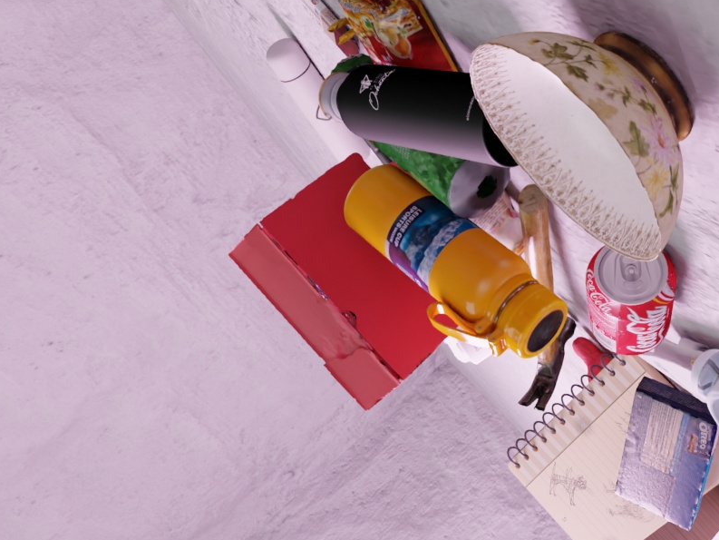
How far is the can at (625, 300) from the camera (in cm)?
62.0
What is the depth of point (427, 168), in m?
0.758
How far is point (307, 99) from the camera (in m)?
1.203
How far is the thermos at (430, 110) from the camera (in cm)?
64.2
